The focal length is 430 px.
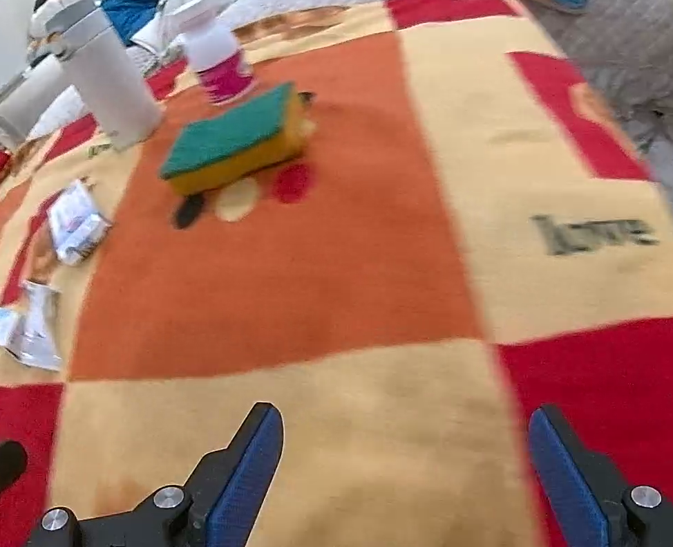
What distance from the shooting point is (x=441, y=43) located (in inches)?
12.70

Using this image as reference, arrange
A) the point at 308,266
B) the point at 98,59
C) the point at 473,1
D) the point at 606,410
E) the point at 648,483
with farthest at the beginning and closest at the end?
the point at 473,1, the point at 98,59, the point at 308,266, the point at 606,410, the point at 648,483

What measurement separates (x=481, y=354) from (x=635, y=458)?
7.1 cm

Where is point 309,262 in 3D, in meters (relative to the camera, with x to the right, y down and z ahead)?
(-0.014, -0.006, 0.213)

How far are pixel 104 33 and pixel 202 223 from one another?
0.250 m

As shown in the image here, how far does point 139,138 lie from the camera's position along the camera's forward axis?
39.3 cm

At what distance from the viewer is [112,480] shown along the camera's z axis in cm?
17.7

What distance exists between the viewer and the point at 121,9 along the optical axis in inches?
52.99

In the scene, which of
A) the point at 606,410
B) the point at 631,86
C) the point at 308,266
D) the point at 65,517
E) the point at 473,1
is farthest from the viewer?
the point at 631,86

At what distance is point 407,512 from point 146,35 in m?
1.584

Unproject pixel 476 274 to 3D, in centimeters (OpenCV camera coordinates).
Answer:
(6.0, 0.0, 17.7)

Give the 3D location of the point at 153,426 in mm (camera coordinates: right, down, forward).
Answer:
(-93, 73, 189)

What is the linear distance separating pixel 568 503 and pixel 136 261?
0.280 metres

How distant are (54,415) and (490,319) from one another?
10.29 inches

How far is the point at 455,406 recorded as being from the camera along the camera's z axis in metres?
0.143

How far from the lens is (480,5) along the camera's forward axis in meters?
0.368

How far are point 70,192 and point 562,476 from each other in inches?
17.16

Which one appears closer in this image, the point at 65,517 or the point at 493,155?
the point at 65,517

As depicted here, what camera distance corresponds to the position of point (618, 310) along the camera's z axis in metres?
0.146

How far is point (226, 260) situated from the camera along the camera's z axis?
0.238 m

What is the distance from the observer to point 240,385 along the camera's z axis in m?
0.185

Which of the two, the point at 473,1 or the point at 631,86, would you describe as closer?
the point at 473,1

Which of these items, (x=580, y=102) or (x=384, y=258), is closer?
(x=384, y=258)
